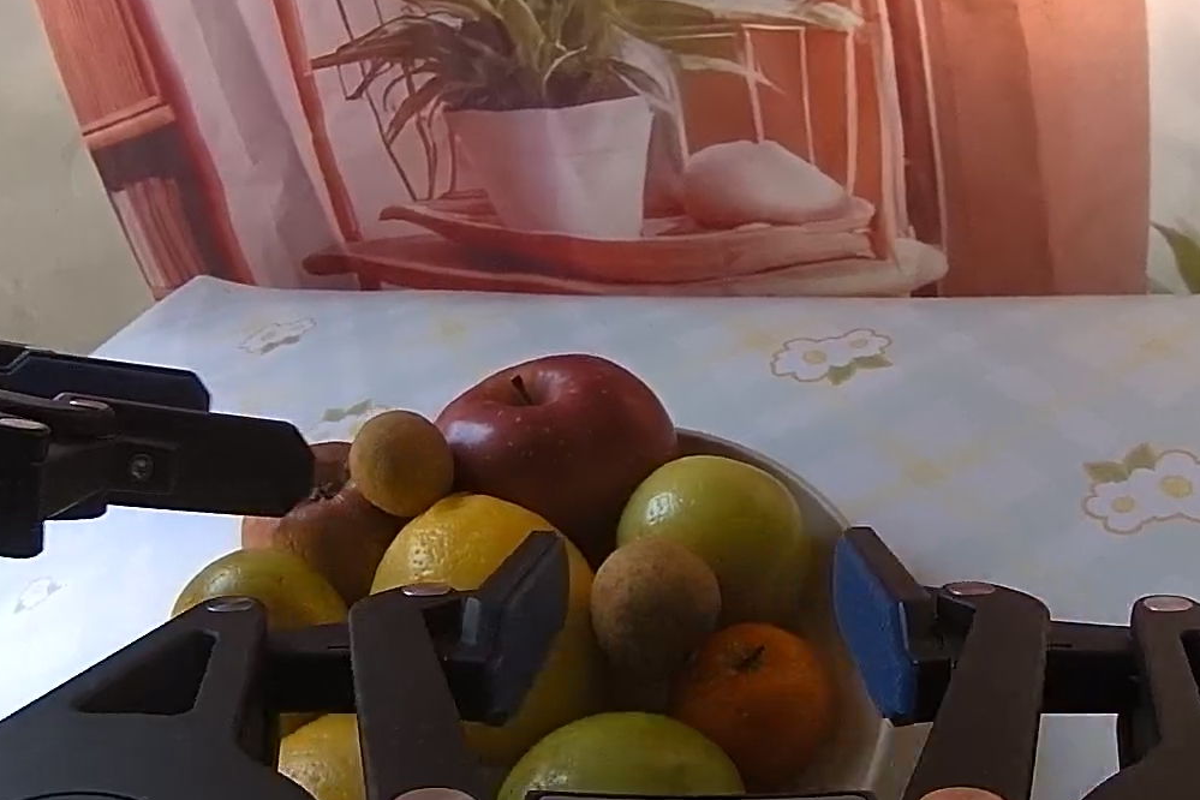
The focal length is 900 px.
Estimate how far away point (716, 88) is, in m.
0.448
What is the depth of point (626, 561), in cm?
18.5
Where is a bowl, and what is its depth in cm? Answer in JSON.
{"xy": [853, 748], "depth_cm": 17.0}
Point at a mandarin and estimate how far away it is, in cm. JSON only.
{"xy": [754, 694], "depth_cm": 17.5}
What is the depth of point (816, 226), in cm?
47.1
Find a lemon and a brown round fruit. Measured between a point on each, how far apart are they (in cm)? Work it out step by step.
Lemon: at (466, 544), depth ≈ 18.3 cm
Brown round fruit: at (655, 604), depth ≈ 17.9 cm
Difference in the image plane ≈ 4.2 cm
Depth difference = 18.3 − 17.9 = 0.4 cm
Straight-line distance = √(difference in the image plane² + depth difference²) = √(4.2² + 0.4²) = 4.2 cm
